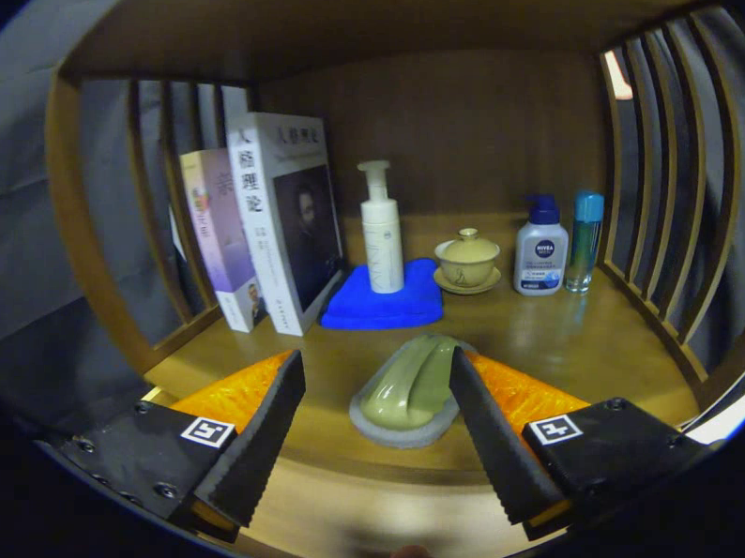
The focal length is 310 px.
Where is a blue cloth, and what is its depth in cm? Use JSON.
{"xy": [359, 309], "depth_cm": 32.8}
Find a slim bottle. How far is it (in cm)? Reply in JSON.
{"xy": [588, 202], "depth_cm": 28.8}
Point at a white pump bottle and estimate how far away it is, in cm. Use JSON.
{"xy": [380, 211], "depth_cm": 34.6}
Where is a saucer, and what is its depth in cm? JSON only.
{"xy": [484, 286], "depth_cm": 35.9}
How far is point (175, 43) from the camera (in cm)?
18.8
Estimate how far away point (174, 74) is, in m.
0.26
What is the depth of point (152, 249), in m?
0.27
